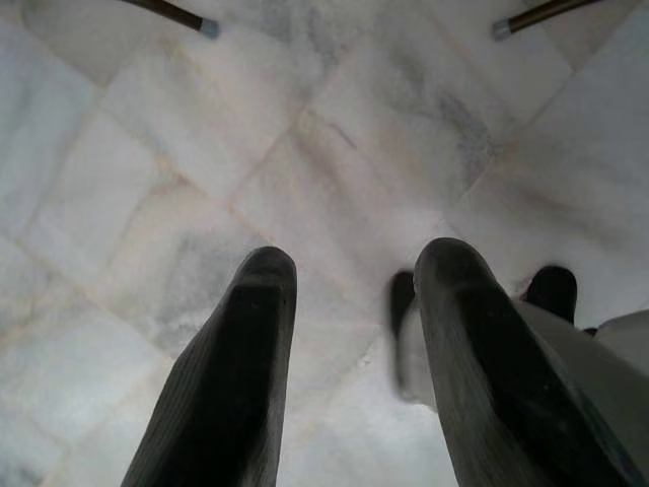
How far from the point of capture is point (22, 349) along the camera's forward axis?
2.404 ft

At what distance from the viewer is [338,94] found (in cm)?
67.4

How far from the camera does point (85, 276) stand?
71.8 centimetres

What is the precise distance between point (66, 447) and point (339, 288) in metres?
0.558

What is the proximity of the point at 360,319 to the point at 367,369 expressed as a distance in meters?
0.083

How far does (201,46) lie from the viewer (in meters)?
0.693

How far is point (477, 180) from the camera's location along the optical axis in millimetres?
656

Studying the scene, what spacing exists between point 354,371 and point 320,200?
0.920 ft

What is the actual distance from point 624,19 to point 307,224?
58.1 centimetres

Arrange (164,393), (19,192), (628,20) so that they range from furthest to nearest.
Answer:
(19,192)
(628,20)
(164,393)

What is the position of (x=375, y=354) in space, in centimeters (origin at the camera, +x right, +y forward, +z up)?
(7.9, 66.9, -17.9)

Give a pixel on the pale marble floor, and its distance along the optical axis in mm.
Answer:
[151,132], 702 mm

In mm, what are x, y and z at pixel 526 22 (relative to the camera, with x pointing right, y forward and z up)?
(290, 603, 319)

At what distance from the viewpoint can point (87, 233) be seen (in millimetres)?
716

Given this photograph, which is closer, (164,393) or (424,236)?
(164,393)

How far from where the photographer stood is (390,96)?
26.27 inches

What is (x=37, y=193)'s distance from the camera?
2.379 ft

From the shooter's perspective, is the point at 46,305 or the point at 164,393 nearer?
the point at 164,393
